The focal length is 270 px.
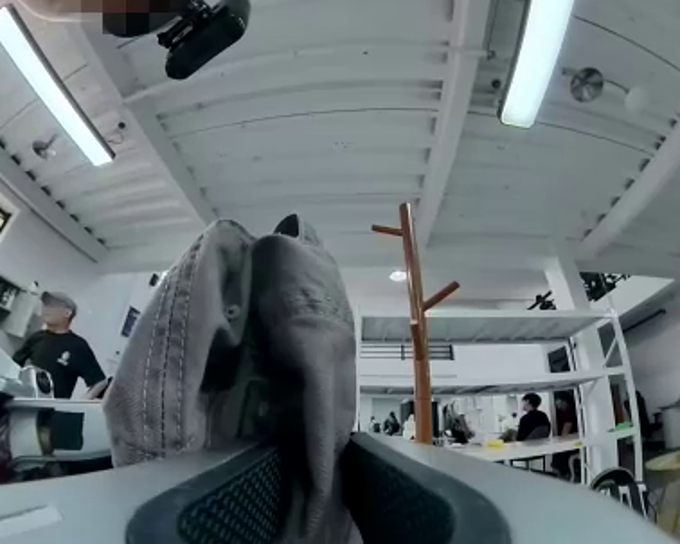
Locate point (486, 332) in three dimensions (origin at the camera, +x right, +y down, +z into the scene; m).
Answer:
(1.128, 0.439, 1.928)

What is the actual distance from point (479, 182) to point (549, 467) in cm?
371.0

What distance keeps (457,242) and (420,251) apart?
16.05 inches

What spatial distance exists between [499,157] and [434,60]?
0.90 metres

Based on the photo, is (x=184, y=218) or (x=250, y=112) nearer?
(x=250, y=112)

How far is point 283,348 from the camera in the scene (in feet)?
0.32

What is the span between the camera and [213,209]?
8.062ft

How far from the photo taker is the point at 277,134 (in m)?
1.80

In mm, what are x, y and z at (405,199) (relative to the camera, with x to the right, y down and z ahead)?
(565, -630, 2312)

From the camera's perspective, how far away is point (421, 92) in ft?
5.00

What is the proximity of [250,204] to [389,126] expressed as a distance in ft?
4.49

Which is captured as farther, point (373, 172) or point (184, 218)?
point (184, 218)

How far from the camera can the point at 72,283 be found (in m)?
2.50

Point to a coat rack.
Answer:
(418,321)

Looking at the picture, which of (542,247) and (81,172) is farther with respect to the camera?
(542,247)

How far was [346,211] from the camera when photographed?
247.2 centimetres

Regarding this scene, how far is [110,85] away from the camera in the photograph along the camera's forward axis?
1158 millimetres

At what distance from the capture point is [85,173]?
6.262 ft
